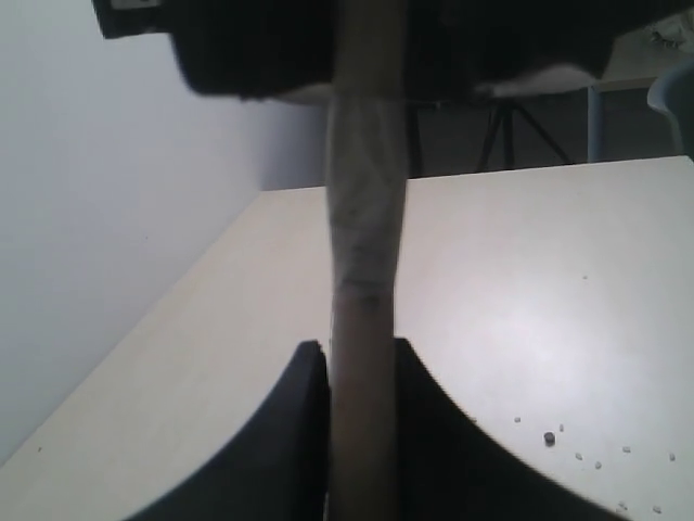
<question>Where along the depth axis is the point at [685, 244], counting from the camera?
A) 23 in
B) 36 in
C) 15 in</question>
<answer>A</answer>
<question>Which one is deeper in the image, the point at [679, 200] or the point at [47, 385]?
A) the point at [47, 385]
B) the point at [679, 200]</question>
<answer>B</answer>
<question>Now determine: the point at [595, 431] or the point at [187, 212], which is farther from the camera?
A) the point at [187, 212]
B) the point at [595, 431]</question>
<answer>A</answer>
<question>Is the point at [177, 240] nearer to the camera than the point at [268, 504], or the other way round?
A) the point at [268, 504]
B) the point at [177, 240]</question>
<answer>A</answer>
